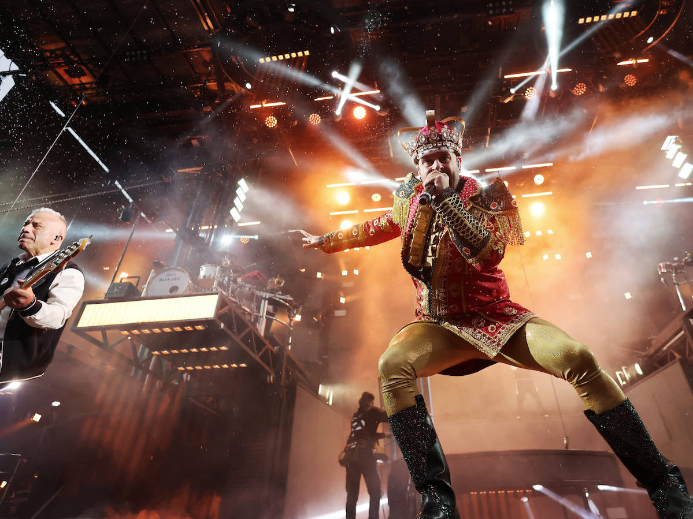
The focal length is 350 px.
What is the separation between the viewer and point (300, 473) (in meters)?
8.61

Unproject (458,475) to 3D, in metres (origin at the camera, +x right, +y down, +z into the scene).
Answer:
(1.95, 3.77, 6.12)

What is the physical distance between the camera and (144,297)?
6946 millimetres

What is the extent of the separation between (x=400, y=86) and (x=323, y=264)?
10750 millimetres

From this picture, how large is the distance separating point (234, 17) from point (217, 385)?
8602 millimetres

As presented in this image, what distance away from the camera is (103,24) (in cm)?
907

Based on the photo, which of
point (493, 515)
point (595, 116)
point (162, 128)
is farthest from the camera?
point (162, 128)

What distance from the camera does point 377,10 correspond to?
25.4 ft

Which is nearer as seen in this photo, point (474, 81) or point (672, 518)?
point (672, 518)

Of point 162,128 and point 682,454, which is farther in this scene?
point 162,128

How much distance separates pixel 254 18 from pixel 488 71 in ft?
18.5

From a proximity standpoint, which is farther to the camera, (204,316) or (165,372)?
(165,372)

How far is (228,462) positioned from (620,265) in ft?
51.1

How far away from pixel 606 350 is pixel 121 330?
1446 cm

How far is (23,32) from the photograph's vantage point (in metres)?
9.15

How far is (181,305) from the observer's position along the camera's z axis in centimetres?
671

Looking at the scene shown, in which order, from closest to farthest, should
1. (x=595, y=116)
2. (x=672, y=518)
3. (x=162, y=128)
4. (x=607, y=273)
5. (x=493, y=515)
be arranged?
(x=672, y=518) → (x=493, y=515) → (x=595, y=116) → (x=162, y=128) → (x=607, y=273)

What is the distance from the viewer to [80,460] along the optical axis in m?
7.86

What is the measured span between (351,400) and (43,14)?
1622cm

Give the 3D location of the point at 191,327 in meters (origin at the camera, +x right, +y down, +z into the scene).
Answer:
(-3.02, 1.32, 6.83)

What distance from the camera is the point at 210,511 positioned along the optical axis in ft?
26.5

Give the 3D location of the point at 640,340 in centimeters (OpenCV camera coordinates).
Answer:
(879, 244, 1050)

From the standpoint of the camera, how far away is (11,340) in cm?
255
